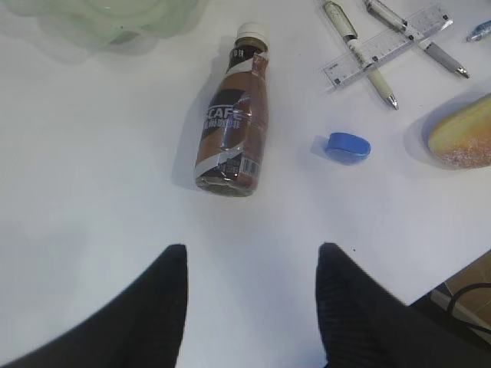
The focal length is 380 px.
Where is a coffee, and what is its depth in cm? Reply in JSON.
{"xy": [233, 122], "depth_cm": 32.4}
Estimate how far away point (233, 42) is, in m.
0.403
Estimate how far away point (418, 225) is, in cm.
38.1
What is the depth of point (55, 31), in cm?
38.6
